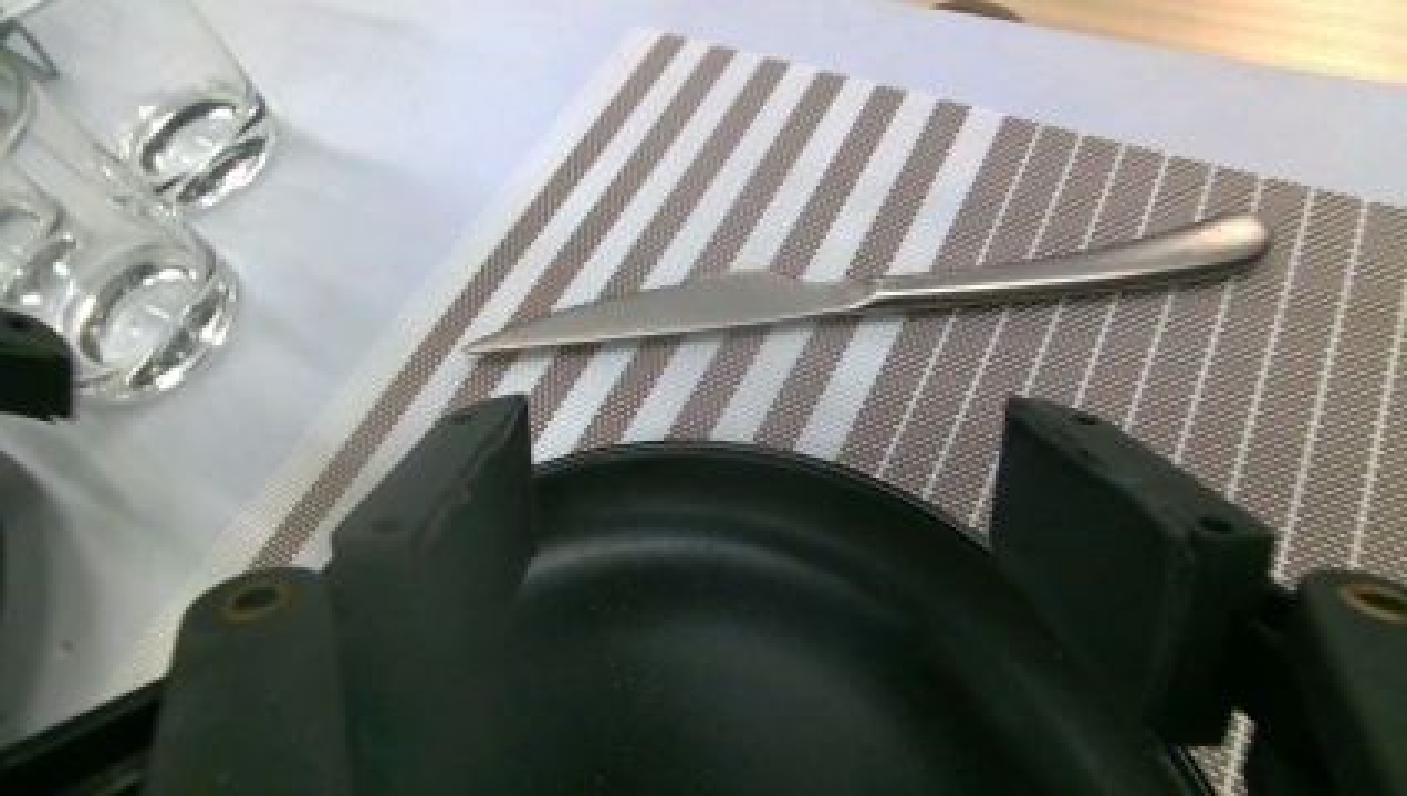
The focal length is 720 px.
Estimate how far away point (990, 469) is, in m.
0.18
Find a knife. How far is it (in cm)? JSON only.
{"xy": [735, 300], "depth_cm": 21.8}
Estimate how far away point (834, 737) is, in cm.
15.4
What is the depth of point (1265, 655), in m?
0.07
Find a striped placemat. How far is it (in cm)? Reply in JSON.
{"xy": [731, 157], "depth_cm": 24.9}
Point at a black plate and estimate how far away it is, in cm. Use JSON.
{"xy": [778, 638], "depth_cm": 16.5}
